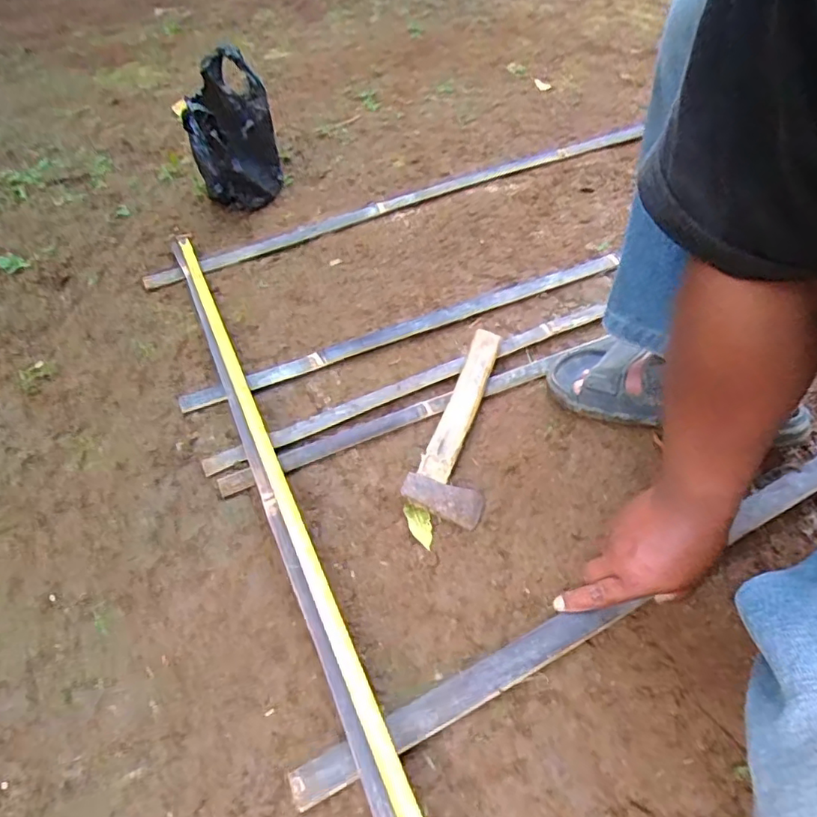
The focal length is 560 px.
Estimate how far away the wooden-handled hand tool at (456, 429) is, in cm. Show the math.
Edges: (500, 336), (418, 507)
Real size parallel to the image plane ≈ 22.9 cm
Apparent size = √((500 − 418)² + (507 − 336)²) = 190 px
Distance = focal length × real size ÷ apparent size = 560 × 22.9 ÷ 190 = 67.5 cm
